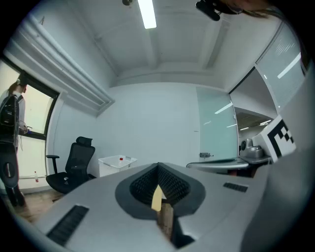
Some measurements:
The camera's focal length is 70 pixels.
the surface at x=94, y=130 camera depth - 1.5 meters
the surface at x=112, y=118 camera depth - 1.5 meters
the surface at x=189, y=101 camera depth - 1.5 meters
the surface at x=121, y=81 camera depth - 1.9 meters
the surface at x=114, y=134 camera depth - 1.4 meters
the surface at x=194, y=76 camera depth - 1.7 meters
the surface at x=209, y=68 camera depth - 1.8 meters
